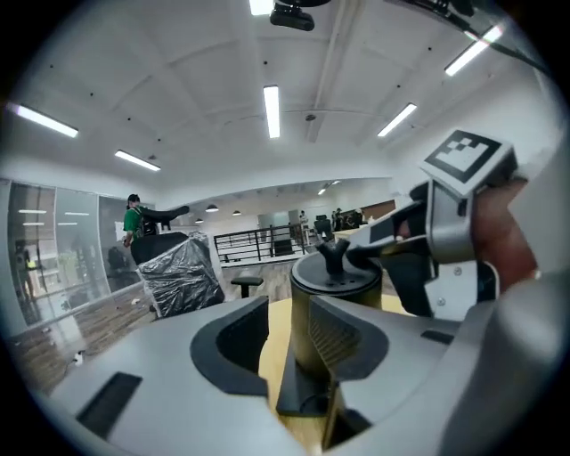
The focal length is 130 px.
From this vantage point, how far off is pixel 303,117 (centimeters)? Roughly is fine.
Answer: 271 centimeters
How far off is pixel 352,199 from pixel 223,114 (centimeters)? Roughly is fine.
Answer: 558 centimeters
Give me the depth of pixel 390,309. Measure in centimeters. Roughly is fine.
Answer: 26 centimeters
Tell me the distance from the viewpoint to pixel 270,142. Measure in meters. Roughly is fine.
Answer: 3.52 meters
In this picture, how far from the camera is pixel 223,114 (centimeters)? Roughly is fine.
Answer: 235 centimeters
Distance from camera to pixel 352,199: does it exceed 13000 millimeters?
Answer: No
